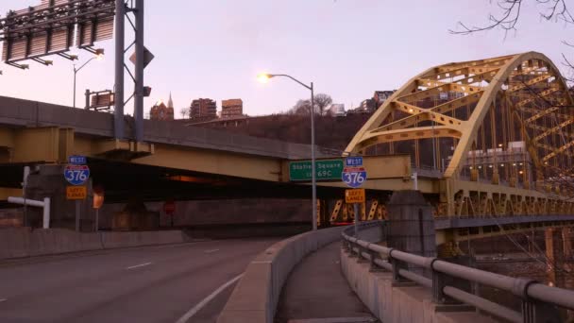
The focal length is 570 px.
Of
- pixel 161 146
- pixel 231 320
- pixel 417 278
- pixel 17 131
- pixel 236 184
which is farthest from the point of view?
pixel 236 184

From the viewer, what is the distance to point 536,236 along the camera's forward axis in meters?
9.26

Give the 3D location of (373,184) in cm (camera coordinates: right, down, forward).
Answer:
(729, 195, 4791)

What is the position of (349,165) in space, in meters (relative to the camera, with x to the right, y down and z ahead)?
(2.12, 0.14, 19.19)

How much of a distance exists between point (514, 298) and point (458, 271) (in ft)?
2.48

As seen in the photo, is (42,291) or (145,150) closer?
(42,291)

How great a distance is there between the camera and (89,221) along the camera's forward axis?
29828 millimetres

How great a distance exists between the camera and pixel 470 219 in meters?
46.4

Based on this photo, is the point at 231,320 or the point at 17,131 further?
the point at 17,131

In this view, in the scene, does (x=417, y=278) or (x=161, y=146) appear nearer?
(x=417, y=278)

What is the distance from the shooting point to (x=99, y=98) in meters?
29.6

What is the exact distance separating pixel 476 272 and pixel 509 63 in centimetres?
5373

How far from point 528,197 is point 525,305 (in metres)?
69.6

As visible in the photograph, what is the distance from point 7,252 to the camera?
72.5 feet

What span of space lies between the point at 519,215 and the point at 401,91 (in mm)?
18010

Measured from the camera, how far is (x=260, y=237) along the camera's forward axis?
50125 millimetres

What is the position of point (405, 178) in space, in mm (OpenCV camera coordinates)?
(8564, 1262, 41031)

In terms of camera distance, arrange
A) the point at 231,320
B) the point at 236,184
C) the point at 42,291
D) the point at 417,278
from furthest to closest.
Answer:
the point at 236,184 → the point at 42,291 → the point at 417,278 → the point at 231,320

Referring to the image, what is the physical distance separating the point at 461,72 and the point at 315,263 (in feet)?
151

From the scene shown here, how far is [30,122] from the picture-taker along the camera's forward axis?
2519cm

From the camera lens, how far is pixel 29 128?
25484 millimetres

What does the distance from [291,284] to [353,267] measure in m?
2.06

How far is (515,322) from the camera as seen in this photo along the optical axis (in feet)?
12.7
